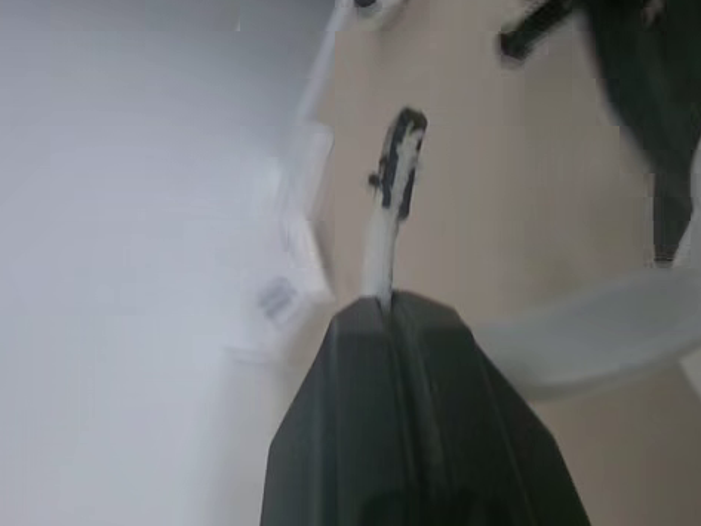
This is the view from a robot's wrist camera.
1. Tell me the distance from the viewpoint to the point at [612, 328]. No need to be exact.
10 cm
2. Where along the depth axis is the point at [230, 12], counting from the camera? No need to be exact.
87 cm
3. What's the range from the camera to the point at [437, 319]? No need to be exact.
8 cm
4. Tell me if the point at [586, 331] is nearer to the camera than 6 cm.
No
